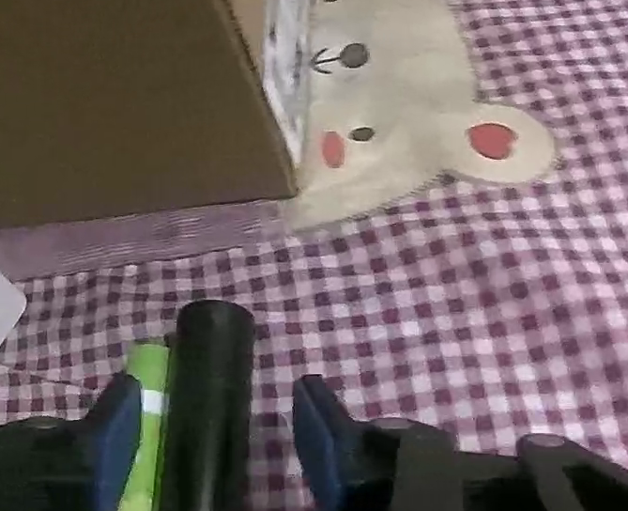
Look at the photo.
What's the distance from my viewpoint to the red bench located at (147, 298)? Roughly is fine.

not in this picture

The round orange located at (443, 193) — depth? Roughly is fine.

round orange not found

